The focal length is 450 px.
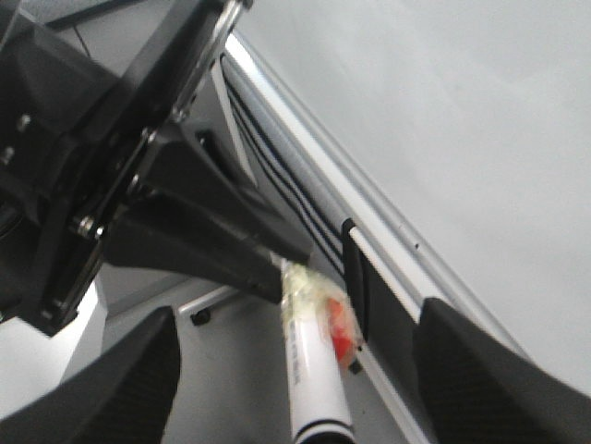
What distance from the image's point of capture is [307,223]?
60.7 centimetres

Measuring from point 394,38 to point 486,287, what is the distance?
0.151m

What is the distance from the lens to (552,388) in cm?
7.4

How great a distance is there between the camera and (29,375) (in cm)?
41.4

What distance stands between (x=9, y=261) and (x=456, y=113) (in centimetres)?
20.9

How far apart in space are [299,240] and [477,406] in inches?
4.33

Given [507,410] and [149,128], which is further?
[149,128]

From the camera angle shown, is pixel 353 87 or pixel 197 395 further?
pixel 197 395

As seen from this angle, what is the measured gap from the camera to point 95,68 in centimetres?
15.2

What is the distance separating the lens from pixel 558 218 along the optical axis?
0.641 feet

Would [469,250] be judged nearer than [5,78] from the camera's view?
No

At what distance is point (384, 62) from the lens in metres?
0.270

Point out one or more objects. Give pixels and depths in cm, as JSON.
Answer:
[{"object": "marker", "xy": [313, 370], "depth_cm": 11.5}]

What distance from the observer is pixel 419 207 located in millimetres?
300

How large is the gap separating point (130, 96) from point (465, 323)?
0.124m

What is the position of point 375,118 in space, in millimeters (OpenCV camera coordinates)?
(52, -63, 307)

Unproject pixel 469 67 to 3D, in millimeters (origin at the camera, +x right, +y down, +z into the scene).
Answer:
(77, -66, 207)

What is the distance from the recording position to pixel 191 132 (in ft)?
0.548
